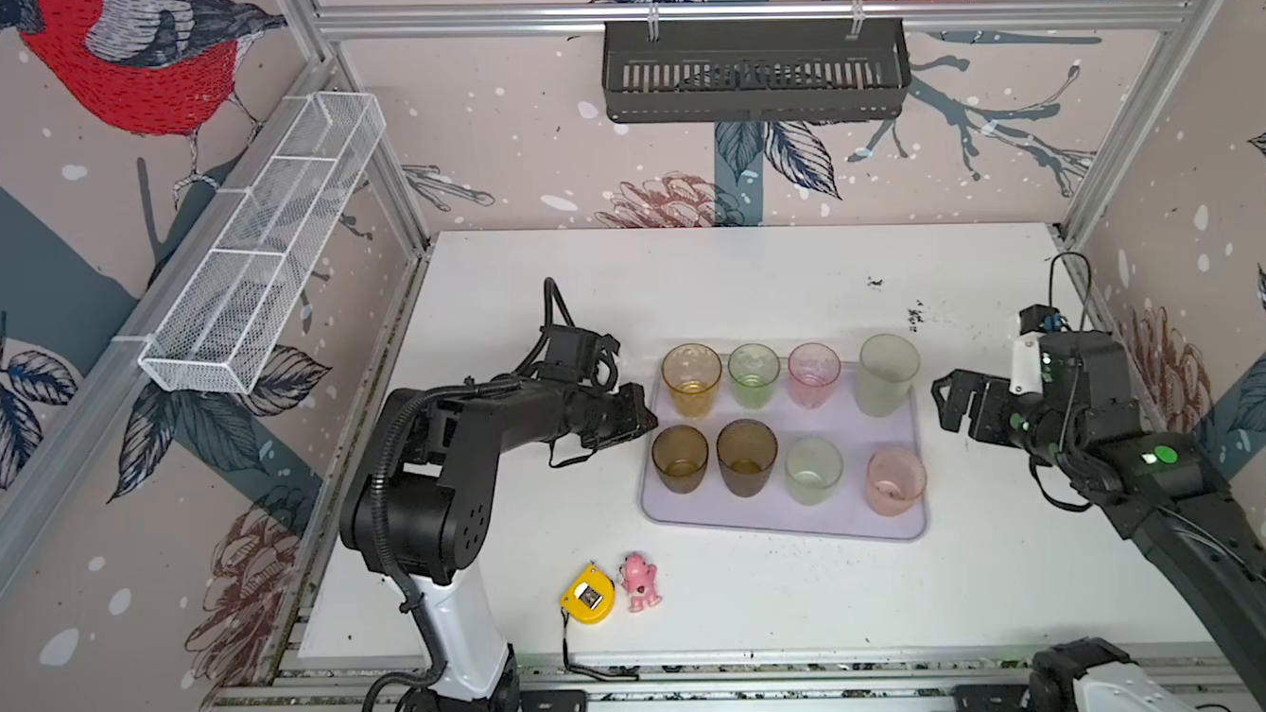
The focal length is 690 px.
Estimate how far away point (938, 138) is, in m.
1.131
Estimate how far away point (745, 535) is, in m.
0.886
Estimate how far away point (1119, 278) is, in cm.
112.7
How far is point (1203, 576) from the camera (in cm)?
47.6
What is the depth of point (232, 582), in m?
0.803
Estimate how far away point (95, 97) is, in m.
0.641
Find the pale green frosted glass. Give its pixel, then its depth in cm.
(884, 363), 93.1 cm
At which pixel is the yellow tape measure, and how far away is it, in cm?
(592, 595), 81.2 cm
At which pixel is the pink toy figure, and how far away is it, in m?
(641, 581), 0.830 m
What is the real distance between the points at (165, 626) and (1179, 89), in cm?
146.5
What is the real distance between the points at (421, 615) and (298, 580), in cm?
48.5
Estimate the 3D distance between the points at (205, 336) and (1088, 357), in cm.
84.2
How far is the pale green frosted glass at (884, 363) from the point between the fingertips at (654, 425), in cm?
33.3
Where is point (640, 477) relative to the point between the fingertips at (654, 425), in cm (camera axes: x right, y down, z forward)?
-1.4, 6.0, -5.8
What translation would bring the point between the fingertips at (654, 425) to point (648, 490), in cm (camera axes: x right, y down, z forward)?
-0.3, 7.4, -6.8
